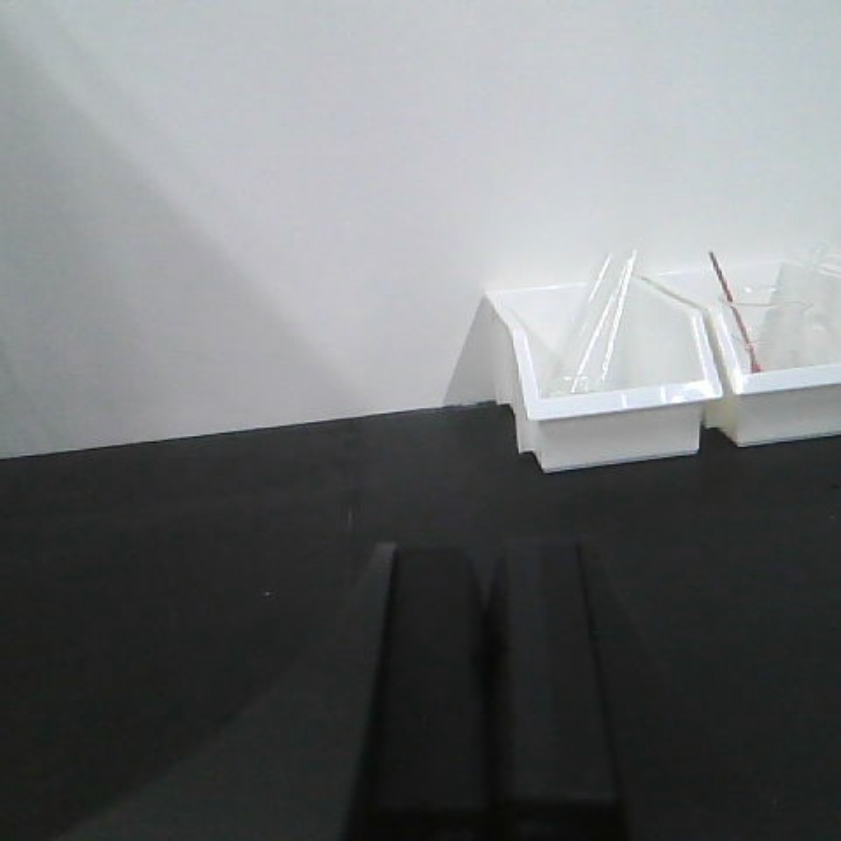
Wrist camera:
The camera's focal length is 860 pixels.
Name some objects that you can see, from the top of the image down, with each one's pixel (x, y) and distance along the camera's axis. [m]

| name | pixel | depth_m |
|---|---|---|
| clear plastic beaker | [768, 330] | 0.873 |
| white plastic bin | [663, 374] | 0.748 |

